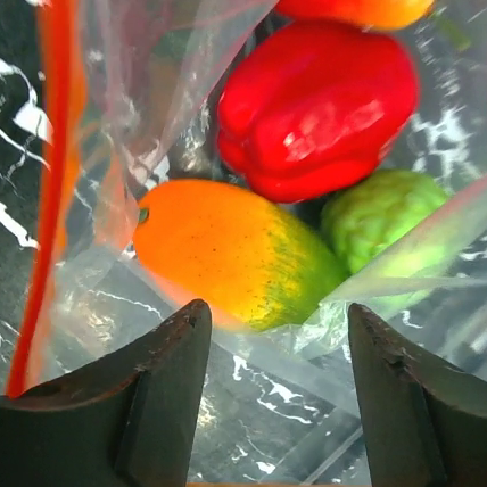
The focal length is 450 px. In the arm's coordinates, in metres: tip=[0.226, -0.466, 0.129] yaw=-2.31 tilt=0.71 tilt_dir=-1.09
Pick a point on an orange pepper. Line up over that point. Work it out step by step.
Orange pepper: pixel (378, 0)
Spot straight below the gripper: (242, 263)
Gap right in the picture ≈ 0.050 m
Gap up in the picture ≈ 0.111 m
Picture right, in the arm's axes = (cos(yaw), sin(yaw)) = (cos(-2.31), sin(-2.31)) = (-0.674, -0.739)
Picture up, in the arm's axes = (-sin(yaw), cos(yaw)) = (0.739, -0.674)
Move = gap right × picture right + gap up × picture up = 0.050 × (-0.674, -0.739) + 0.111 × (0.739, -0.674) = (0.048, -0.112) m
New position = tip + move = (0.226, -0.466) + (0.048, -0.112) = (0.274, -0.578) m
Length of the move = √(0.048² + (-0.112)²) = 0.122 m
Lined up before moving (within 0.02 m)? 0.122 ≥ 0.02, so no
